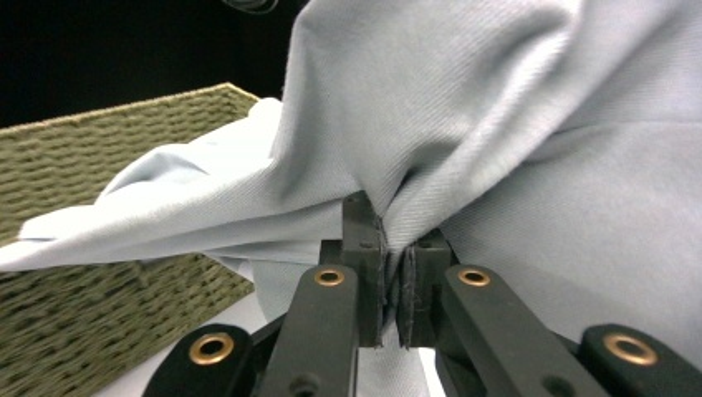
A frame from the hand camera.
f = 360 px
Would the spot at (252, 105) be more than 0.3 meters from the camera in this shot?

yes

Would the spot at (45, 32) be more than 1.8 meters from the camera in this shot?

no

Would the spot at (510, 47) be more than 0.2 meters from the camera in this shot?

no

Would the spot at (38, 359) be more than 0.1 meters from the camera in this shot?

yes

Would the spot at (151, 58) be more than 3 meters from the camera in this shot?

no

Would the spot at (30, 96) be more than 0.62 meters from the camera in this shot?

yes

